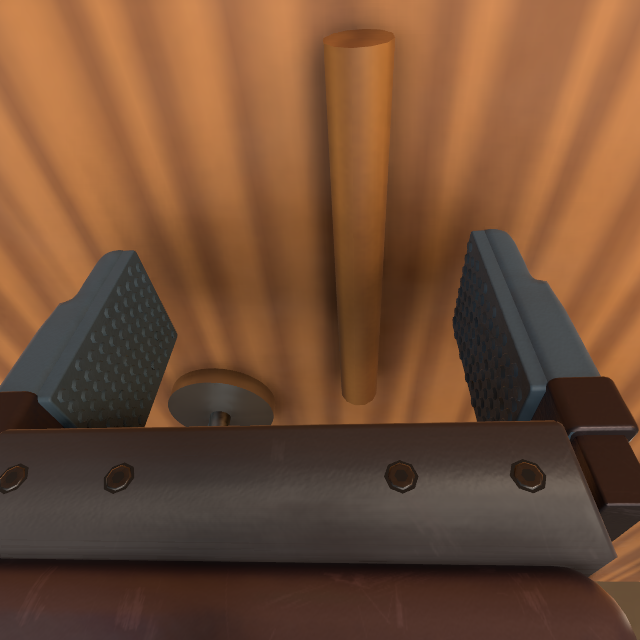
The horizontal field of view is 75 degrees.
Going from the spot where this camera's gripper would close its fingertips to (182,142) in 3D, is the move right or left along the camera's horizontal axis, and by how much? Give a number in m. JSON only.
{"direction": "left", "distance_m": 0.034}

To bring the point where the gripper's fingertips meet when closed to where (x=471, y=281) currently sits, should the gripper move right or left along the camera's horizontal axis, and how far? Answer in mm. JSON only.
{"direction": "right", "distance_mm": 45}

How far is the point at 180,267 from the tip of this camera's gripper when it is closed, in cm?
5.1

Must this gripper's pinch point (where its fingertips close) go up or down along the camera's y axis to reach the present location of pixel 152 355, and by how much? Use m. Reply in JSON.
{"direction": "down", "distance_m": 0.021}

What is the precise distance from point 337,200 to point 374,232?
14 millimetres

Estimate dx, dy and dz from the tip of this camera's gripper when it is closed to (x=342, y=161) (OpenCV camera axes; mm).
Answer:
(10, -30, -26)

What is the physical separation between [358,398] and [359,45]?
131 millimetres

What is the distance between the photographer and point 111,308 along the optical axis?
108mm

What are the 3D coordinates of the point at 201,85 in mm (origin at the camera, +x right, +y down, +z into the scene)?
(-30, -60, 107)

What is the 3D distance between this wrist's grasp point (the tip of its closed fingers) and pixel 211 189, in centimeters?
4.2

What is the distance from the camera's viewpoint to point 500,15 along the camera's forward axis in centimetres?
9.4

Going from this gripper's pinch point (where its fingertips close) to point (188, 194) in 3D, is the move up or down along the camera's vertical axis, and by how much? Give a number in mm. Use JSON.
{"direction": "up", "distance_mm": 29}

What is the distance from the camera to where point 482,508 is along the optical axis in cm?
5.7

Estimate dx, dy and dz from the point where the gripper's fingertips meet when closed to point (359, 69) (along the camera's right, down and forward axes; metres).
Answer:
(0.013, -0.044, -0.042)

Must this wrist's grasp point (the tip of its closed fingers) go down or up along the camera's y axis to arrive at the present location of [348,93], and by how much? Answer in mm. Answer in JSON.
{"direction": "up", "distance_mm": 41}

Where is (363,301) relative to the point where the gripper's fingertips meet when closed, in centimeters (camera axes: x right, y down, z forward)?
(1.9, 0.3, 0.8)

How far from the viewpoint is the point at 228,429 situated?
0.07 meters

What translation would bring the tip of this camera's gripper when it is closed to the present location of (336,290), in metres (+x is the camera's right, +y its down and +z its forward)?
(0.010, 0.000, 0.011)

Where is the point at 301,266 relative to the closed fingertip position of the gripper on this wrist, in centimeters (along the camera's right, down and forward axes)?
(-0.2, -0.9, 1.8)
